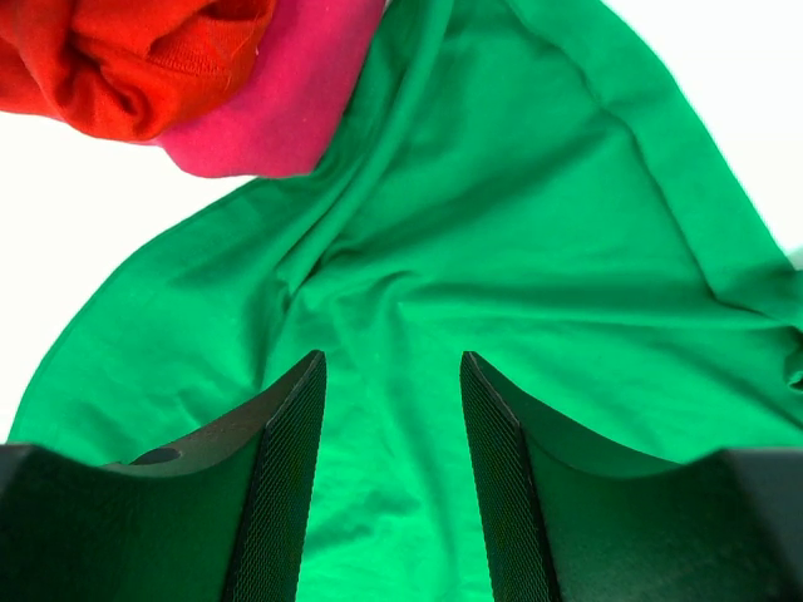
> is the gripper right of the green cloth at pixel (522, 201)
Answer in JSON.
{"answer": false}
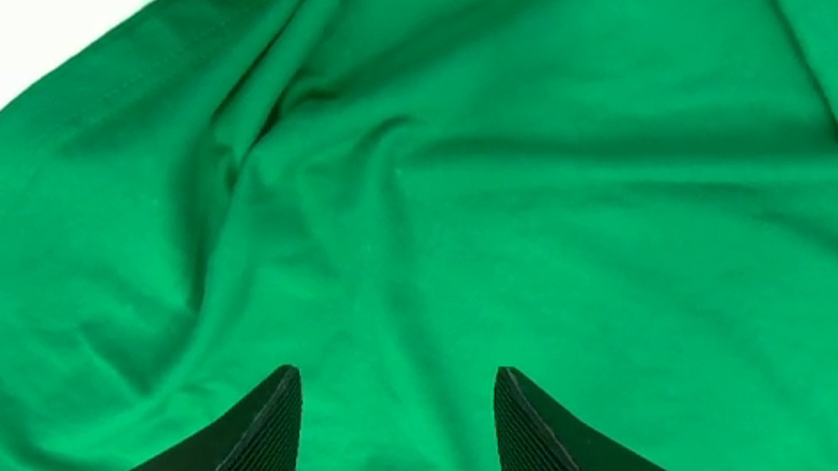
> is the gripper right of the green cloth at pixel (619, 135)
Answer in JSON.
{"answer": false}
